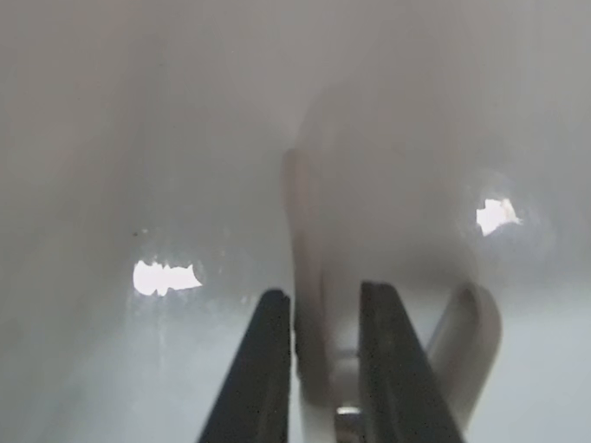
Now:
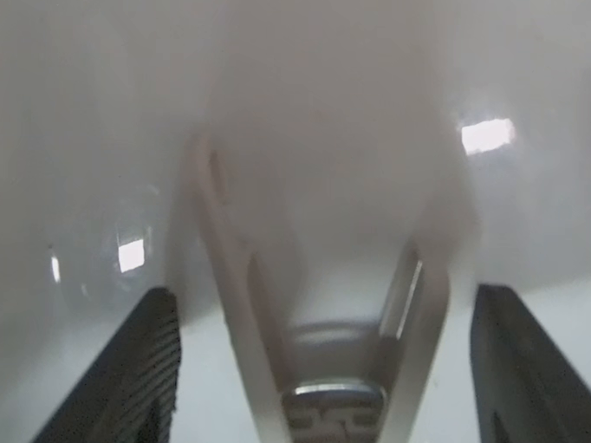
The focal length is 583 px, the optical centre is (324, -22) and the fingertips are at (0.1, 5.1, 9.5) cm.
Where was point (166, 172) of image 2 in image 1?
[249, 183]
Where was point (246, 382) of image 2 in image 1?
[305, 390]
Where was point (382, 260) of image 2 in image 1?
[430, 298]
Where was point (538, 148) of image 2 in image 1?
[583, 214]
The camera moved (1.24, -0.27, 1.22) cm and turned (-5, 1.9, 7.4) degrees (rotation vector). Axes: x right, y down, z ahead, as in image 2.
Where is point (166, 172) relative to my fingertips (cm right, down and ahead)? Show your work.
In image 1: (249, 183)
Lens distortion: small
With the camera's turn undone = (249, 183) rotated by (5, -1.9, -7.4) degrees = (255, 137)
Parallax in x = 255 − 166 = 89 px
Pixels from centre = 255 − 324 = -69 px
Depth = (focal length × move right − pixels from centre × move ahead) / parallax = (583 × 1.24 − (-69) × 1.22) / 89 = (722.92 − (-84.18)) / 89 = 807.1 / 89 = 9.1 cm
Right of the camera ≈ -2.4 cm
Down from the camera ≈ 2.8 cm
Offset = (right, down, depth) − fingertips = (-2.4, 2.8, 9.1) − (0.1, 5.1, 9.5) = (-2.5, -2.3, -0.4) cm
Between the fingers? no
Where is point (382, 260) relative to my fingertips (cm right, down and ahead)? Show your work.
In image 1: (430, 298)
Lens distortion: small
With the camera's turn undone = (430, 298) rotated by (5, -1.9, -7.4) degrees = (441, 219)
Parallax in x = 441 − 382 = 59 px
Pixels from centre = 441 − 324 = 117 px
Depth = (focal length × move right − pixels from centre × move ahead) / parallax = (583 × 1.24 − 117 × 1.22) / 59 = (722.92 − 142.74) / 59 = 580.18 / 59 = 9.8 cm
Right of the camera ≈ 1.0 cm
Down from the camera ≈ 4.4 cm
Offset = (right, down, depth) − fingertips = (1.0, 4.4, 9.8) − (0.1, 5.1, 9.5) = (0.9, -0.7, 0.3) cm
Between the fingers? maybe
